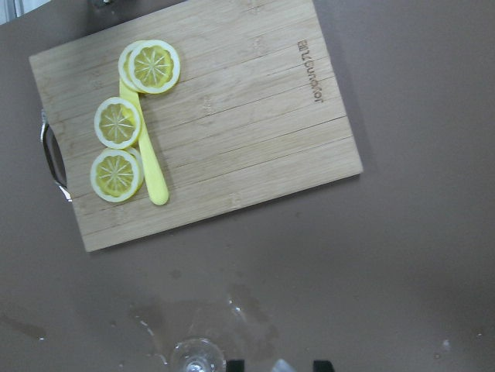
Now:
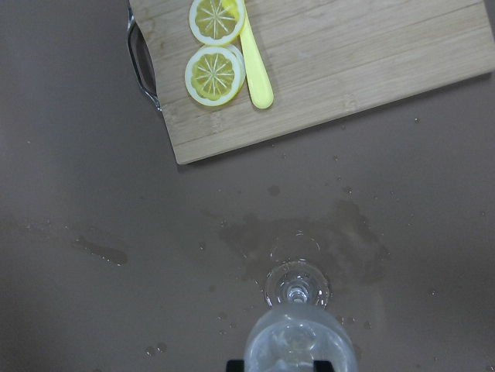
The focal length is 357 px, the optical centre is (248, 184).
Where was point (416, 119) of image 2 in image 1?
[297, 213]
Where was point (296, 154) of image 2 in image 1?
[194, 242]
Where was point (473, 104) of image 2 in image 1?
[346, 200]
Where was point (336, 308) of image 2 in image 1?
out of view
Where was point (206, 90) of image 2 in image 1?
[109, 187]
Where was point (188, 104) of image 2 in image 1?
[95, 198]
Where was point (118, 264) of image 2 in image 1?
[37, 340]
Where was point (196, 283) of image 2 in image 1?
[108, 357]
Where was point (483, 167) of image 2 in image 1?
[356, 256]
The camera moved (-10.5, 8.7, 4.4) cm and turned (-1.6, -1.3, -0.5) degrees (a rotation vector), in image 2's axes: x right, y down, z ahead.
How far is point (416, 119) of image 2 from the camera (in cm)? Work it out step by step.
Same point in image 1: (297, 213)
Lens distortion: small
Without the rotation = (297, 213) rotated by (1.6, 1.3, 0.5) degrees = (305, 204)
Parallax in x = 305 − 416 = -111 px
Pixels from centre = 305 − 248 = 57 px
Depth = (focal length × move right − pixels from centre × move ahead) / parallax = (357 × (-10.5) − 57 × 4.4) / (-111) = (-3748.5 − 250.8) / (-111) = -3999.3 / (-111) = 36.0 cm
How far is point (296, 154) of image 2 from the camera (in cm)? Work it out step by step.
Same point in image 1: (194, 242)
Lens distortion: small
Without the rotation = (194, 242) rotated by (1.6, 1.3, 0.5) degrees = (202, 231)
Parallax in x = 202 − 296 = -94 px
Pixels from centre = 202 − 248 = -46 px
Depth = (focal length × move right − pixels from centre × move ahead) / parallax = (357 × (-10.5) − (-46) × 4.4) / (-94) = (-3748.5 − (-202.4)) / (-94) = -3546.1 / (-94) = 37.7 cm
